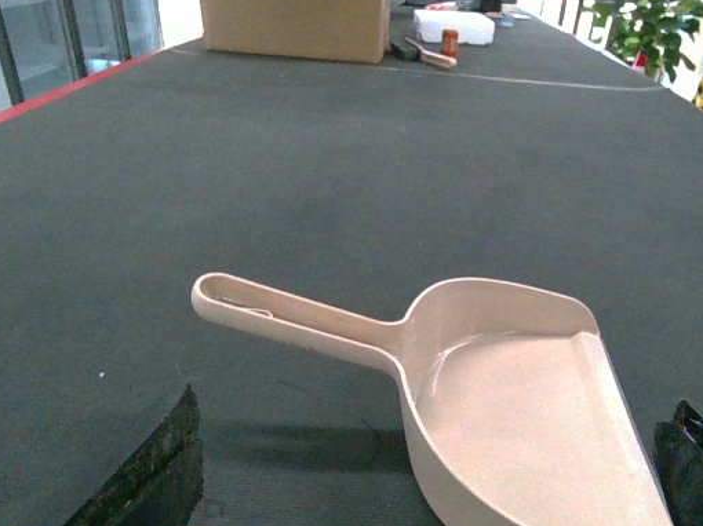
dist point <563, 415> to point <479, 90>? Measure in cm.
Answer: Roughly 110.8 cm
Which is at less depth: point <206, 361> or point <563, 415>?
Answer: Point <563, 415>
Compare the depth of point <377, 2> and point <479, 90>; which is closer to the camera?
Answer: Point <479, 90>
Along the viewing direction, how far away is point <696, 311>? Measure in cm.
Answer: Roughly 49.2 cm
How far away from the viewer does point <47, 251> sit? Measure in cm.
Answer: Roughly 54.8 cm
